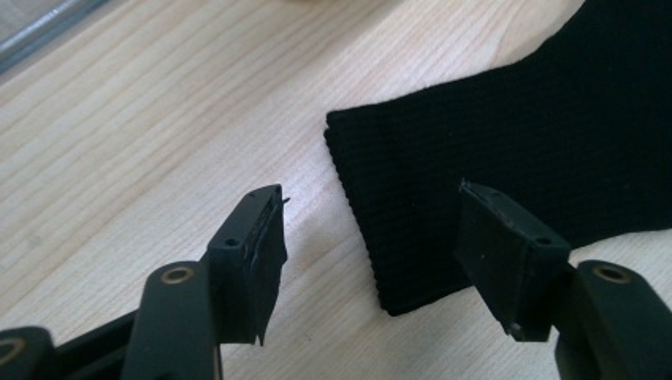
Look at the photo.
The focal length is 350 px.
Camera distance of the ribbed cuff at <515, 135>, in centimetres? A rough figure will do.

14 centimetres

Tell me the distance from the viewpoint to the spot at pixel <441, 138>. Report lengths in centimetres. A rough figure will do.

14 centimetres

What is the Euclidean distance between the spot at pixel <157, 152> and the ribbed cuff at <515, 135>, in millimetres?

148 millimetres

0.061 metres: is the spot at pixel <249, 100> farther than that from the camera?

yep

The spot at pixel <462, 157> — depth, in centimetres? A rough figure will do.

14 centimetres

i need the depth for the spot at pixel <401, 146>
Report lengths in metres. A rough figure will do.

0.14 metres

